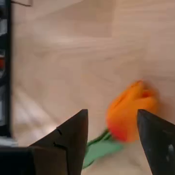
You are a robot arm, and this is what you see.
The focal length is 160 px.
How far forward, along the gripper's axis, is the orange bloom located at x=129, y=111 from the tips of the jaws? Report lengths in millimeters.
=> 7 millimeters
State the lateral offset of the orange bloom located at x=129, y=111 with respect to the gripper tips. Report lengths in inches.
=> 0.5 inches right
